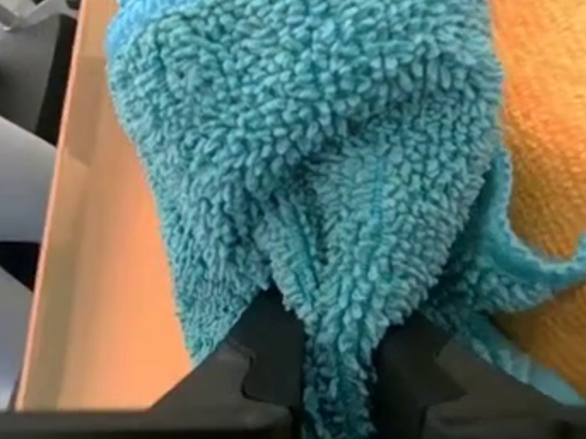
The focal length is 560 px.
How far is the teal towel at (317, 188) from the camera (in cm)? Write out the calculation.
True size: about 5.7 cm
Edge pixels: (168, 252), (500, 112)
Size in pixels = sqrt((500 - 168)^2 + (252 - 112)^2) = 360 px
Distance from the camera = focal length * true size / size in pixels = 560 * 5.7 / 360 = 8.9 cm
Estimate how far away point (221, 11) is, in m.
0.082
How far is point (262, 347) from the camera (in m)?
0.077
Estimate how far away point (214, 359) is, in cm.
7.3
